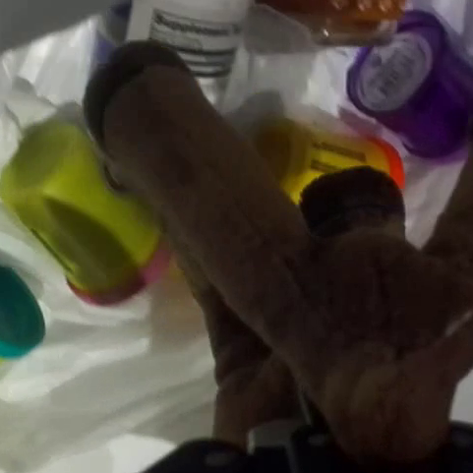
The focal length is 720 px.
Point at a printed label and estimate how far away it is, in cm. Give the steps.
Position in the image: (397, 64)
Opposite edges: (369, 54), (417, 89)
Span in pixels = sqrt((417 - 369)**2 + (89 - 54)**2) = 59 px
True span ~ 2.6 cm
Distance from the camera = focal length * true span / span in pixels = 720 * 2.6 / 59 = 31.7 cm
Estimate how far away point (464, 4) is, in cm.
32.2
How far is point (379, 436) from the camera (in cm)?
12.2
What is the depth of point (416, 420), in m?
0.122
